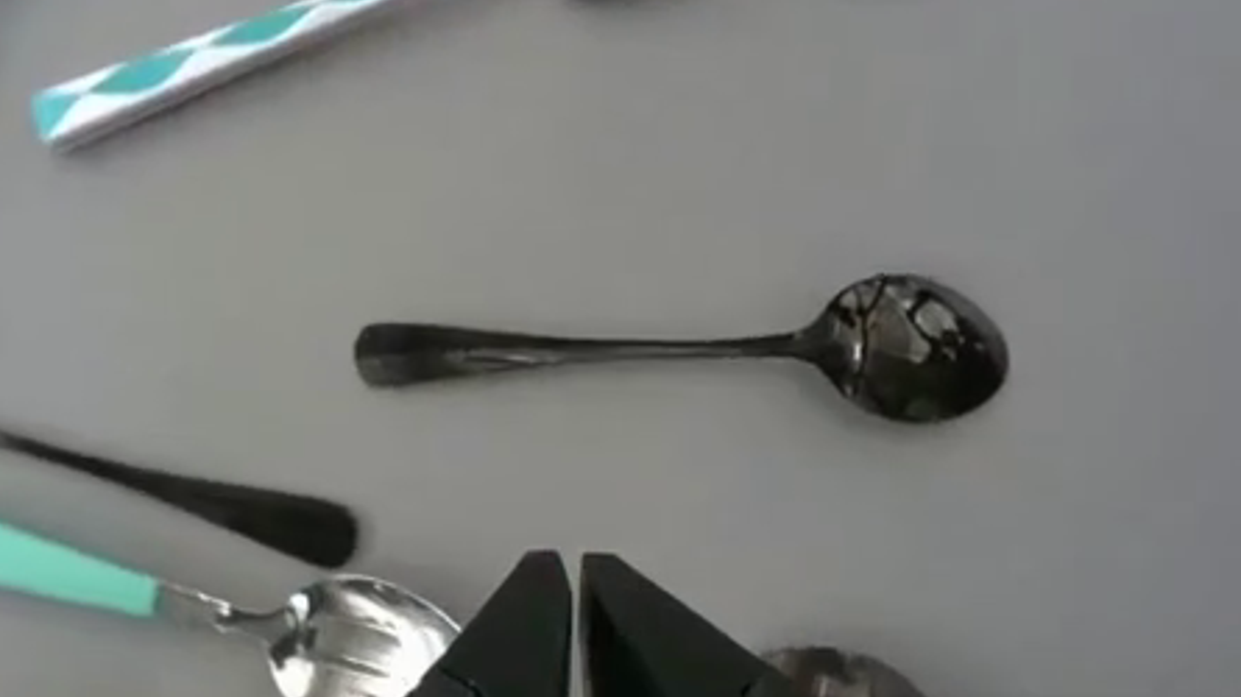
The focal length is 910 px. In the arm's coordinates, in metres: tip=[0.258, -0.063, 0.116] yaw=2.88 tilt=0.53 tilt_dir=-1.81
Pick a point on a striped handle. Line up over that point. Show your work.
Striped handle: pixel (101, 101)
Spot straight below the gripper: (538, 594)
Error right in the image ≈ -0.117 m
Error up in the image ≈ 0.131 m
Image right, in the arm's axes = (cos(yaw), sin(yaw)) = (cos(2.88), sin(2.88)) = (-0.966, 0.259)
Image up, in the arm's axes = (-sin(yaw), cos(yaw)) = (-0.259, -0.966)
Move = error right × image right + error up × image up = -0.117 × (-0.966, 0.259) + 0.131 × (-0.259, -0.966) = (0.079, -0.157) m
Target = tip + move = (0.258, -0.063) + (0.079, -0.157) = (0.337, -0.220) m
Distance to move = √(0.079² + (-0.157)²) = 0.176 m
Lined up before the move (within 0.02 m)? 0.176 ≥ 0.02, so no
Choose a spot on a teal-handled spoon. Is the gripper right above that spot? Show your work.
Teal-handled spoon: pixel (355, 634)
Spot straight below the gripper: (538, 594)
Error right in the image ≈ -0.045 m
Error up in the image ≈ -0.009 m
Image right, in the arm's axes = (cos(yaw), sin(yaw)) = (cos(2.88), sin(2.88)) = (-0.966, 0.259)
Image up, in the arm's axes = (-sin(yaw), cos(yaw)) = (-0.259, -0.966)
Move = error right × image right + error up × image up = -0.045 × (-0.966, 0.259) + (-0.009) × (-0.259, -0.966) = (0.046, -0.003) m
Target = tip + move = (0.258, -0.063) + (0.046, -0.003) = (0.304, -0.066) m
Distance to move = √(0.046² + (-0.003)²) = 0.046 m
Lined up (within 0.02 m)? 0.046 ≥ 0.02, so no
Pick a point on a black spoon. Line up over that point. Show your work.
Black spoon: pixel (907, 349)
Spot straight below the gripper: (538, 594)
Error right in the image ≈ 0.094 m
Error up in the image ≈ 0.061 m
Image right, in the arm's axes = (cos(yaw), sin(yaw)) = (cos(2.88), sin(2.88)) = (-0.966, 0.259)
Image up, in the arm's axes = (-sin(yaw), cos(yaw)) = (-0.259, -0.966)
Move = error right × image right + error up × image up = 0.094 × (-0.966, 0.259) + 0.061 × (-0.259, -0.966) = (-0.107, -0.035) m
Target = tip + move = (0.258, -0.063) + (-0.107, -0.035) = (0.151, -0.098) m
Distance to move = √((-0.107)² + (-0.035)²) = 0.113 m
Lined up before the move (within 0.02 m)? 0.113 ≥ 0.02, so no
